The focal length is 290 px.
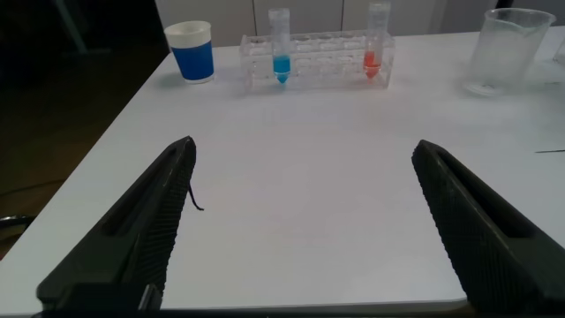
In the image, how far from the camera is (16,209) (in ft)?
4.470

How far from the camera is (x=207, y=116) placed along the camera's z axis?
0.432 metres

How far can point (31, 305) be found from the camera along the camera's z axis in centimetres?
22.4

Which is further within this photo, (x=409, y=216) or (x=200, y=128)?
(x=200, y=128)

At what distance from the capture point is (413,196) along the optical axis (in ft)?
0.945

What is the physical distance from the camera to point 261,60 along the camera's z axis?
450mm

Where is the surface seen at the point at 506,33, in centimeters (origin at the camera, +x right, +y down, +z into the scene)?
(30.6, -16.7, 37.8)

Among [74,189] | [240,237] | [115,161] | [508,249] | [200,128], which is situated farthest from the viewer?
[200,128]

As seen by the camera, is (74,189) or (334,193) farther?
(74,189)

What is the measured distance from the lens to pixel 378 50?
0.440 metres

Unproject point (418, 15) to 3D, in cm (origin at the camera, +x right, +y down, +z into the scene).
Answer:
(52.5, -53.3, 105.8)

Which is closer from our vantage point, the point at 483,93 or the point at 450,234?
the point at 450,234

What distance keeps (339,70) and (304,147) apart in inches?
7.03

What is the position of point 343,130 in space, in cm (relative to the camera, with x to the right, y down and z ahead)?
(8.9, -3.7, 38.3)

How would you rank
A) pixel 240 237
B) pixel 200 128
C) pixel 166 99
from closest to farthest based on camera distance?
pixel 240 237 → pixel 200 128 → pixel 166 99

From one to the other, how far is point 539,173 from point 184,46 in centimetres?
50.7

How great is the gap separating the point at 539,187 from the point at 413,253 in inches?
6.60

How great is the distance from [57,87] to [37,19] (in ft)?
2.965

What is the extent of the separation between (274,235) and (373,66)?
32.7 centimetres

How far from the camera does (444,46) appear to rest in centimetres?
58.5

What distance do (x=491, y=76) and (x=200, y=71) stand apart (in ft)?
1.510

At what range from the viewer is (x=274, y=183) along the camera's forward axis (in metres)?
0.314

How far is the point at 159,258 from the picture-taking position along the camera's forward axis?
78mm
